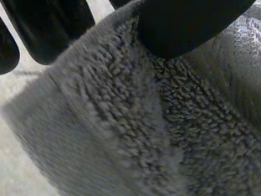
**Question:** Let me know the depth of the point at <16, 73>.
**Answer:** 72.1 centimeters.

**Question:** Estimate the distance from the camera to the point at <27, 66>.
**Answer:** 73.0 centimeters.

**Question:** distance from camera to the point at <30, 173>?
**Answer:** 67.2 centimeters.

**Question:** Quick one: depth of the point at <0, 145>?
**Answer:** 67.2 centimeters.

